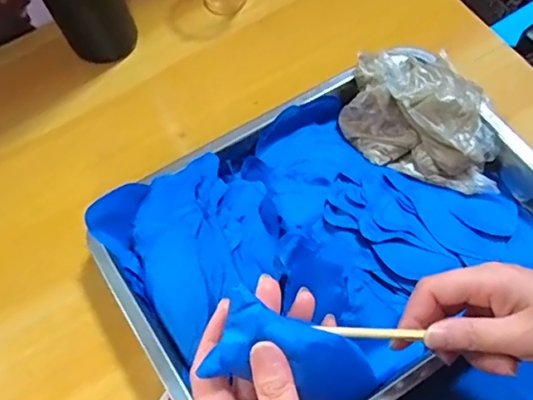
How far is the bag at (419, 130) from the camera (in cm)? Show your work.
Opposite edges: (342, 133), (495, 133)
True span ≈ 13.3 cm
Span in the image = 495 - 342 = 153 px
Focal length ≈ 510 px
Depth = focal length * true span / span in the image = 510 * 13.3 / 153 = 44.3 cm
